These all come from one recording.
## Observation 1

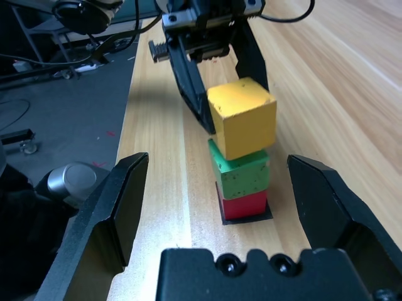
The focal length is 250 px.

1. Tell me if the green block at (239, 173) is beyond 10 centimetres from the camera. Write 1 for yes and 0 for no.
1
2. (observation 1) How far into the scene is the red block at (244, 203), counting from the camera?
about 22.7 centimetres
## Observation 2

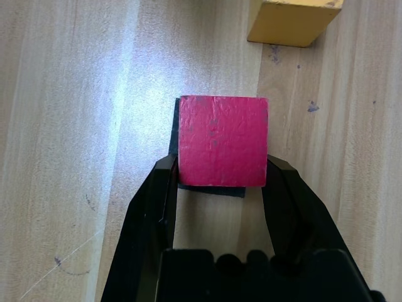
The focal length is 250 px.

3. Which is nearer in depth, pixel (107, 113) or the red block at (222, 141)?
the red block at (222, 141)
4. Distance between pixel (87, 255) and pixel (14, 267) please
about 4.5 centimetres
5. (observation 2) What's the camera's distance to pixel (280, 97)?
about 15.0 centimetres
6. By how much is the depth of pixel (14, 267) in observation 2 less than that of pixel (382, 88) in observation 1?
19.5 centimetres
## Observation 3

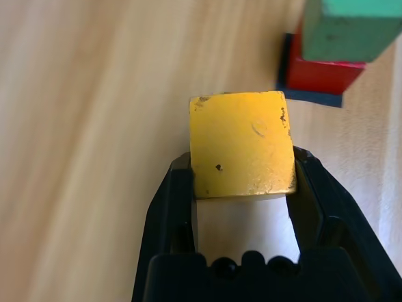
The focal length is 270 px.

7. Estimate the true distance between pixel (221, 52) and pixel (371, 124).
about 12.2 centimetres
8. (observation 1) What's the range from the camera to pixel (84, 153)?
about 150.2 centimetres
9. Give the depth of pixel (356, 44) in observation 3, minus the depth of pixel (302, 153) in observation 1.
-14.1 centimetres
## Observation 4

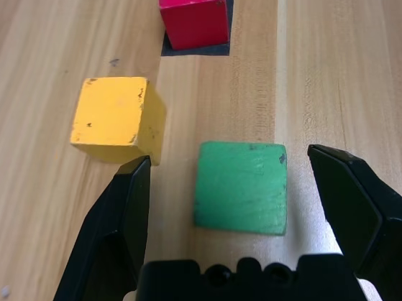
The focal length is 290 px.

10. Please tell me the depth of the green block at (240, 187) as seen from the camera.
about 13.1 centimetres
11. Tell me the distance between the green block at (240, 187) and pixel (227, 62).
about 10.1 centimetres
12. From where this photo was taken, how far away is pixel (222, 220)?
about 12.9 centimetres
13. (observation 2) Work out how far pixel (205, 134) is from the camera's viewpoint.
about 11.8 centimetres
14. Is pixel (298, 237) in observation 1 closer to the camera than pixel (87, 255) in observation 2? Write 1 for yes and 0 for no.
0
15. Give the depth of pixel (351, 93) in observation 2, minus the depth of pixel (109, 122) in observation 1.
-154.7 centimetres
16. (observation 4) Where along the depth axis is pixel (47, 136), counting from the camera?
about 19.4 centimetres
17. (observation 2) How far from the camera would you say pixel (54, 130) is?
about 15.4 centimetres
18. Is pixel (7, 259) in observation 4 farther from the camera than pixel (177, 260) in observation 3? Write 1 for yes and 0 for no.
1
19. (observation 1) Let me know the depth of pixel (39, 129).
about 177.8 centimetres
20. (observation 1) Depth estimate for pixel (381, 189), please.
about 23.7 centimetres
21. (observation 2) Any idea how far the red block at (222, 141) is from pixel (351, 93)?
about 9.3 centimetres
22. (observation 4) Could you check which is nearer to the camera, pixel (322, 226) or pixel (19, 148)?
pixel (322, 226)
